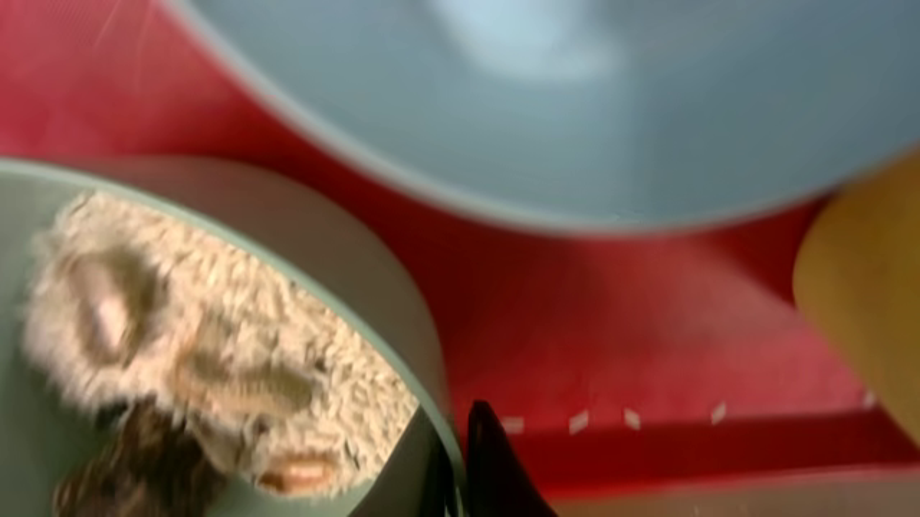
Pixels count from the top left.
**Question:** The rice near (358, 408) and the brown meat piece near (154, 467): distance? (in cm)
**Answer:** 4.9

